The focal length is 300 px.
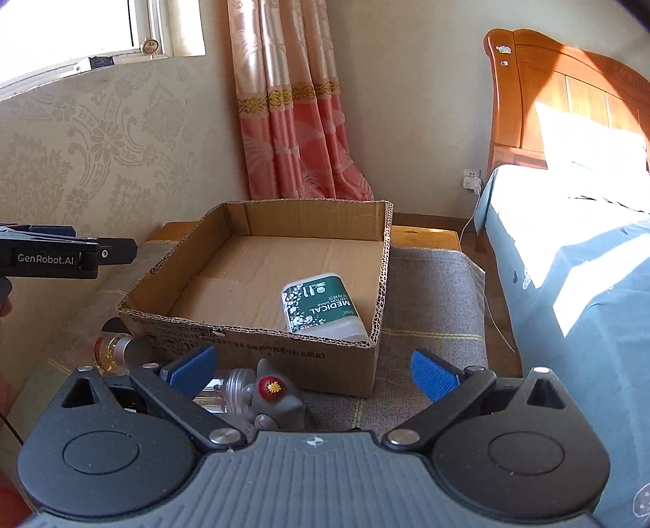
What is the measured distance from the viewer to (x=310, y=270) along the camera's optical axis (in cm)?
38.9

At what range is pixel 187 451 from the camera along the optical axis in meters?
0.05

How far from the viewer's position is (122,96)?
0.41 meters

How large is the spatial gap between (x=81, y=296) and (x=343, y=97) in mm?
1276

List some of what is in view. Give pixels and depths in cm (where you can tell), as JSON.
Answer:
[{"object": "pink curtain", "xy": [301, 122], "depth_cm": 93.4}, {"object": "clear jar", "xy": [228, 394]}, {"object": "open cardboard box", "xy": [260, 341], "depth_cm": 22.6}, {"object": "small amber bottle", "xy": [114, 349], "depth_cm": 26.1}, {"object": "green label", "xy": [321, 309], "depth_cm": 26.7}]

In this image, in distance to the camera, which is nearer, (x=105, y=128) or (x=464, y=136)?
(x=105, y=128)

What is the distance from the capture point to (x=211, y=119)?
2.342 feet

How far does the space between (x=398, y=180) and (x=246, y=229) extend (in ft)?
3.73

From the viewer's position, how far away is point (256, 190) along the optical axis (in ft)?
3.17

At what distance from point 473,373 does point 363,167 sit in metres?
1.43

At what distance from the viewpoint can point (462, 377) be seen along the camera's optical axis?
9.0cm

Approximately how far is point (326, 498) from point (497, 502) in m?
0.03

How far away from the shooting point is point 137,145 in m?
0.48

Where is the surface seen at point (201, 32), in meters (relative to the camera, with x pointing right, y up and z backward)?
(-0.301, 0.658, -0.566)

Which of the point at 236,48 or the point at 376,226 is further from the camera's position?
the point at 236,48

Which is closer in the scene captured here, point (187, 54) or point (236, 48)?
point (187, 54)

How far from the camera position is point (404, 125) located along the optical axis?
4.022 ft

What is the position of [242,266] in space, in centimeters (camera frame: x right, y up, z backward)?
(-9.8, 1.7, -40.9)
